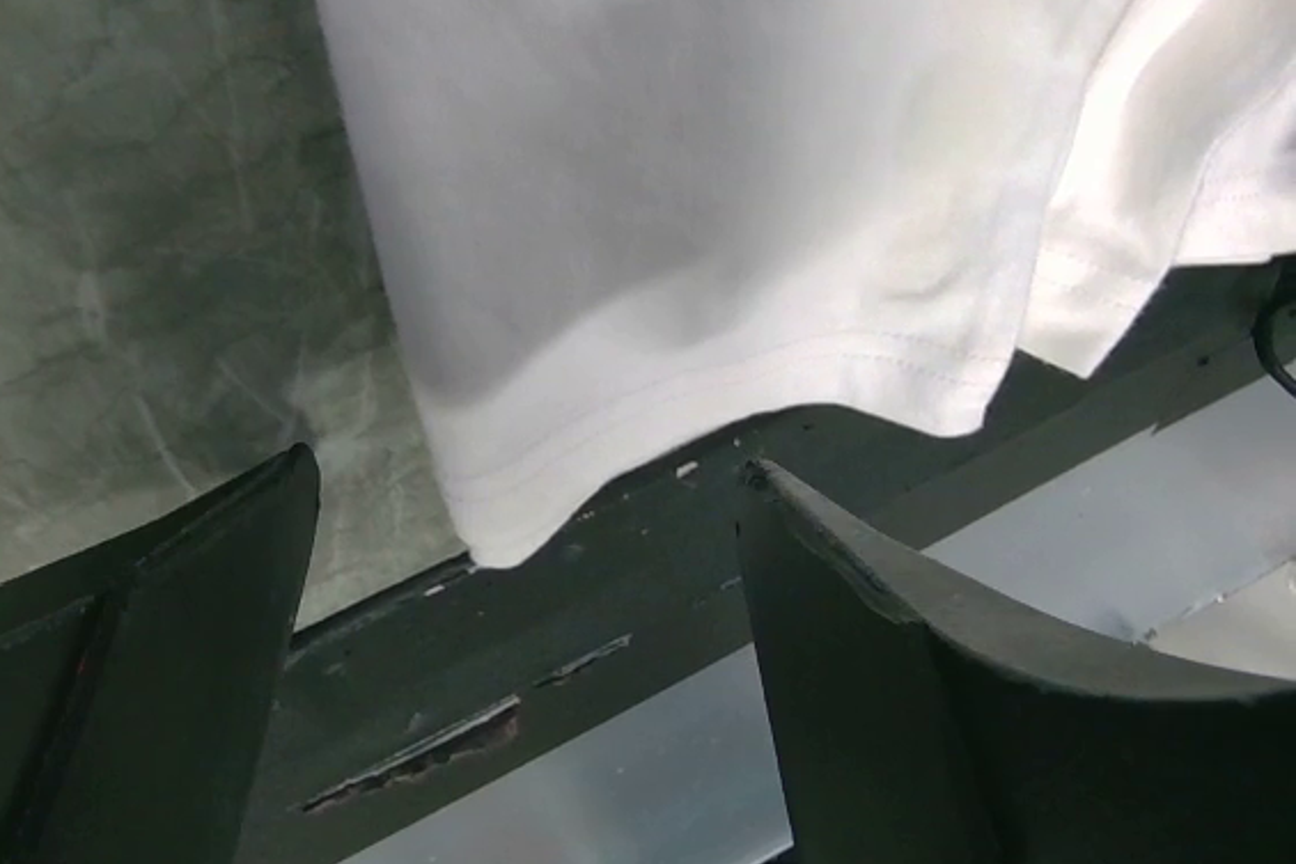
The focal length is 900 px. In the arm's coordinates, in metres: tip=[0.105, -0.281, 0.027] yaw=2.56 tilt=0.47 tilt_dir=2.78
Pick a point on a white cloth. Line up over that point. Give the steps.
White cloth: at (723, 101)
Going straight down, the gripper lands at: (500, 436)
Gap right in the picture ≈ 0.042 m
Gap up in the picture ≈ 0.050 m
Picture right, in the arm's axes = (cos(yaw), sin(yaw)) = (cos(2.56), sin(2.56)) = (-0.836, 0.549)
Picture up, in the arm's axes = (-sin(yaw), cos(yaw)) = (-0.549, -0.836)
Move = gap right × picture right + gap up × picture up = 0.042 × (-0.836, 0.549) + 0.050 × (-0.549, -0.836) = (-0.063, -0.019) m
Target = tip + move = (0.105, -0.281) + (-0.063, -0.019) = (0.042, -0.300) m
Length of the move = √((-0.063)² + (-0.019)²) = 0.066 m
Lined up already (within 0.02 m)? 0.066 ≥ 0.02, so no
